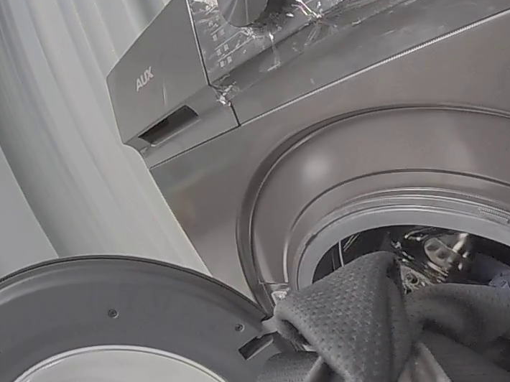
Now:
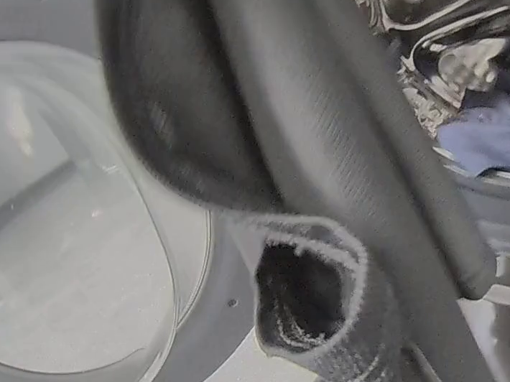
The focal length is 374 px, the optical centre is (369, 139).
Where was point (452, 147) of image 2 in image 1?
hidden
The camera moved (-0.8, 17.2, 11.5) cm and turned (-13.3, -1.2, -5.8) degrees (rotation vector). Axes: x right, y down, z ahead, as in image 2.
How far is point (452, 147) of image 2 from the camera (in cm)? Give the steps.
Same point in image 1: hidden, so can't triangulate
Estimated depth ≈ 37.2 cm
